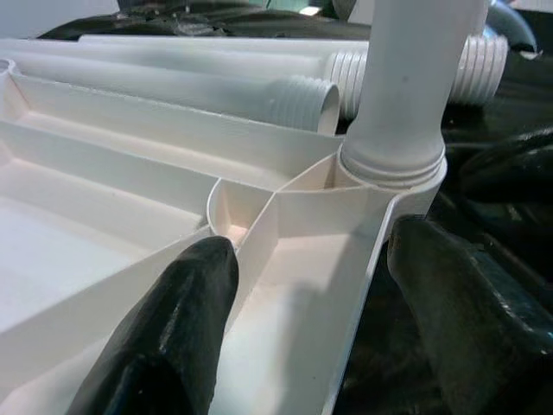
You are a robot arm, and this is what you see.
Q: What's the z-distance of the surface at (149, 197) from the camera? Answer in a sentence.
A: The estimated depth of the surface at (149, 197) from the camera is 21.5 centimeters.
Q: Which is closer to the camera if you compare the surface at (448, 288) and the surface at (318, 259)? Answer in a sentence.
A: Of the surface at (448, 288) and the surface at (318, 259), the lower depth value goes to the surface at (448, 288).
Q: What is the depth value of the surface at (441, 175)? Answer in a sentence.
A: Relative to the camera, the surface at (441, 175) sits at a depth of 18.4 centimeters.
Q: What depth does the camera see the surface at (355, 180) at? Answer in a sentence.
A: In this image, the depth of the surface at (355, 180) is roughly 18.4 centimeters.
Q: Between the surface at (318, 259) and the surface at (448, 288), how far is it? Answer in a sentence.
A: In the real scene, the surface at (448, 288) and the surface at (318, 259) are separated by 11.1 centimeters, point to point.
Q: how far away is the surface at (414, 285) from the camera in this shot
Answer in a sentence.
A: The distance from the camera to the surface at (414, 285) is 8.8 centimeters.
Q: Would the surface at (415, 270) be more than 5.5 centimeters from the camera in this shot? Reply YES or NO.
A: YES
